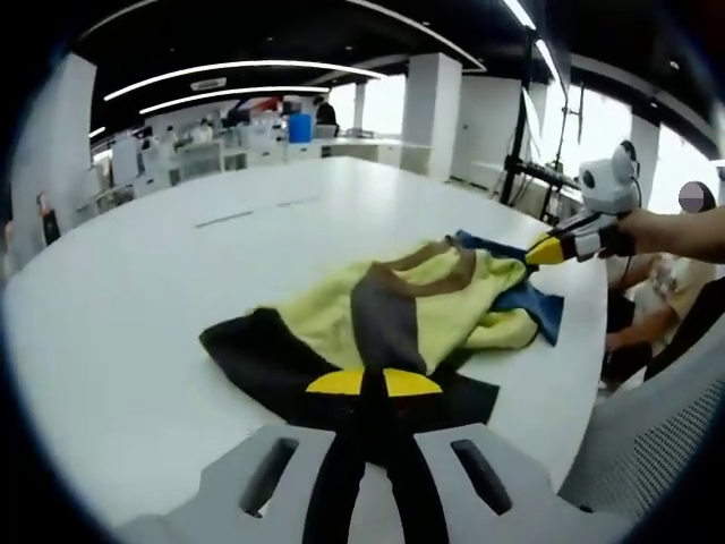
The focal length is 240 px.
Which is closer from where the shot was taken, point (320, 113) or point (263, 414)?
point (263, 414)

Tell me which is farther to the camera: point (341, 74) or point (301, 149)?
point (341, 74)

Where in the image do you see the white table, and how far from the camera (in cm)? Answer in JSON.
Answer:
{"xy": [170, 306], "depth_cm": 18.7}

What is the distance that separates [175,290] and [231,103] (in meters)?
6.89

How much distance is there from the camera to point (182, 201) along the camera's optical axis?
19.66 inches

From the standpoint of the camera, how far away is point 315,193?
532 millimetres

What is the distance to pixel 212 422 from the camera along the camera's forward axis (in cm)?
10.7

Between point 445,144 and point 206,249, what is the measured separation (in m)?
4.71

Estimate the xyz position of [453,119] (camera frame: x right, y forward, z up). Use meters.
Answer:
(1.581, 3.889, 2.862)

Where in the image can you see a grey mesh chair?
[646,443]

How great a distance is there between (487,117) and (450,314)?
17.453 ft

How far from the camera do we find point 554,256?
0.21 meters

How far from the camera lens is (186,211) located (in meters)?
0.43

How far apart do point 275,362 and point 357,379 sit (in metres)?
0.07

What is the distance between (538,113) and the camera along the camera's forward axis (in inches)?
120.18

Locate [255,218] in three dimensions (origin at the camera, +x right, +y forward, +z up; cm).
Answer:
(-21.2, 39.2, 8.6)

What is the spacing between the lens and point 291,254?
0.29m

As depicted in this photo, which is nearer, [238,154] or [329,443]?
[329,443]

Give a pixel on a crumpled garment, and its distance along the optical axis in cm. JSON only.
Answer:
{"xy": [425, 308], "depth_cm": 18.6}

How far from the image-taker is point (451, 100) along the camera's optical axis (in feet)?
11.91
